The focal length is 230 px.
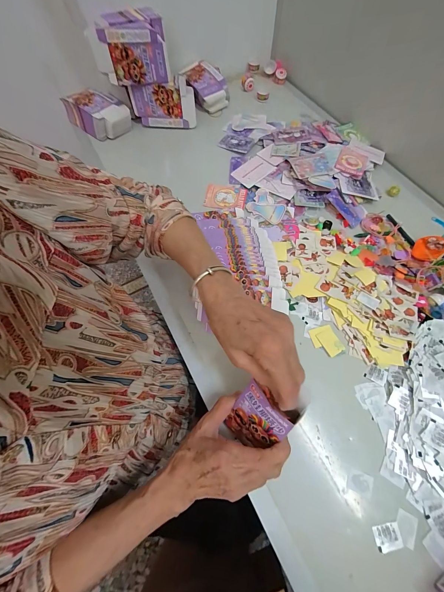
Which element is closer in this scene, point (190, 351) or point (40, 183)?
point (40, 183)

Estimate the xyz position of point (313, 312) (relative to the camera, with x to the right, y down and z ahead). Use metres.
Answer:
(0.161, 0.027, 0.396)

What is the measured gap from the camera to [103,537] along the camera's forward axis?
269mm

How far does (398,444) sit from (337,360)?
127 millimetres

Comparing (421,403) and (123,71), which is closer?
(421,403)

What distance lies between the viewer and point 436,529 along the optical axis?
11.06 inches

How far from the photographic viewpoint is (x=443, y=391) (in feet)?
1.030

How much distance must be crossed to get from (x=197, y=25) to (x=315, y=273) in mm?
905

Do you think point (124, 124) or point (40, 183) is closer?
point (40, 183)

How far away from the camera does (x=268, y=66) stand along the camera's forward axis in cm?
69.0

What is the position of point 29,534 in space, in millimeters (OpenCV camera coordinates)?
(-158, 197, 217)

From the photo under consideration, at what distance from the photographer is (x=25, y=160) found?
18.5 cm

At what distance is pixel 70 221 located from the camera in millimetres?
222

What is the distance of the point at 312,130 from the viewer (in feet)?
1.839

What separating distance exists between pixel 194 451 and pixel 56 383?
16.0 cm

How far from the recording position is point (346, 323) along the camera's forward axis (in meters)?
0.378

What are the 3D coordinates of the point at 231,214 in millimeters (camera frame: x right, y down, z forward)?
(22, -153, 428)

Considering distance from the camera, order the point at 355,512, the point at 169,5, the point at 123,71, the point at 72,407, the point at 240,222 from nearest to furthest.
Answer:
the point at 72,407 < the point at 355,512 < the point at 240,222 < the point at 123,71 < the point at 169,5

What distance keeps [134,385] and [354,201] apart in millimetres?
523

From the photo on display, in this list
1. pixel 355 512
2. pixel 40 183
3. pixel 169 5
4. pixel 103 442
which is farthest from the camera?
pixel 169 5

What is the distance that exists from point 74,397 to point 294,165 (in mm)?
539

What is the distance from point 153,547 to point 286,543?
2.476ft

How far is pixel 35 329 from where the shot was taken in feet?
0.654
